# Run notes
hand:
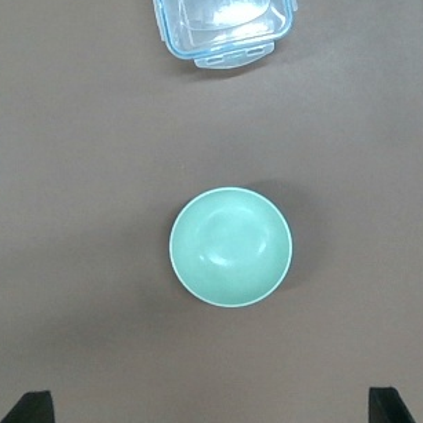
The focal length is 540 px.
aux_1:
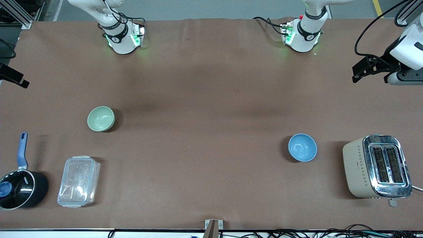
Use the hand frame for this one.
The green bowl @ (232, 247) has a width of 13.8 cm.
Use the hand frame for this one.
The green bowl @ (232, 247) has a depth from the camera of 60.9 cm.
